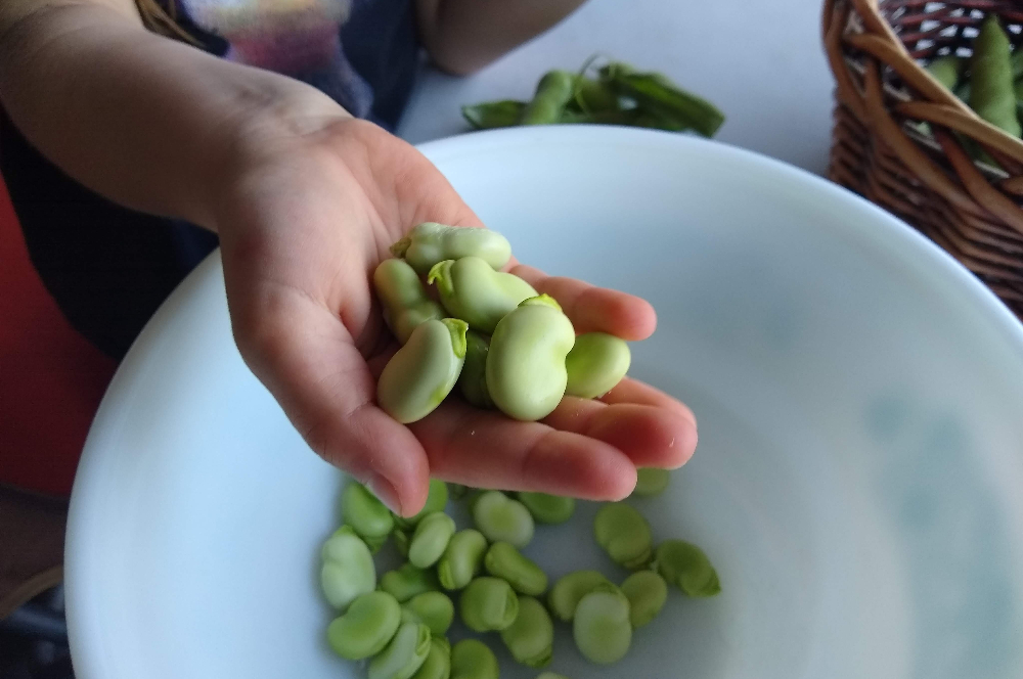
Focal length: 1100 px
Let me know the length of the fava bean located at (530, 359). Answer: 1.0 inches
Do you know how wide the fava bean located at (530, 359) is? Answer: 0.6 inches
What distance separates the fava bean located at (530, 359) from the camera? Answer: 8.8 inches
